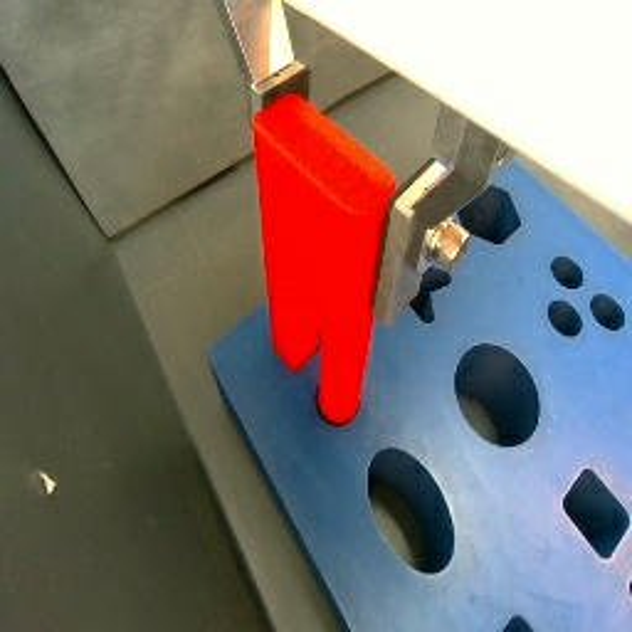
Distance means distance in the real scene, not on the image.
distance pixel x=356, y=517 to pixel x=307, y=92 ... 14 centimetres
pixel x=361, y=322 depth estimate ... 14 centimetres
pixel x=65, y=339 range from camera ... 17 centimetres
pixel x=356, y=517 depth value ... 17 centimetres
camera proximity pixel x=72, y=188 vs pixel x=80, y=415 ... pixel x=80, y=415
